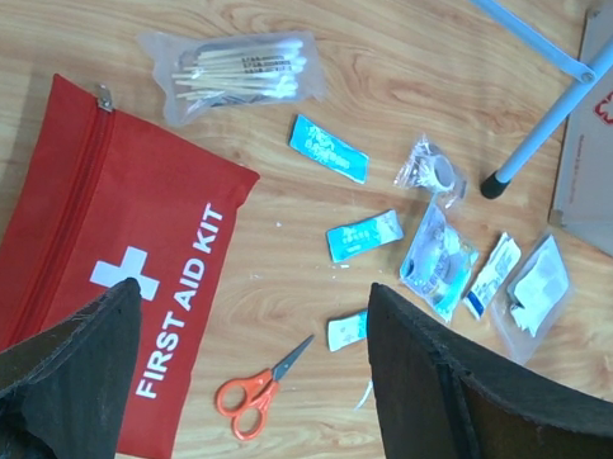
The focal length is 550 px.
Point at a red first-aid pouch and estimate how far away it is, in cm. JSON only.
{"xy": [130, 200], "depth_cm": 28.9}
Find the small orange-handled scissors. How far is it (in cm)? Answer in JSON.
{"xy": [260, 384], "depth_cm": 38.5}
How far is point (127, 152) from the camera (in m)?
0.289
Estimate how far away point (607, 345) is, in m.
0.649
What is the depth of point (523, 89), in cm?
54.5
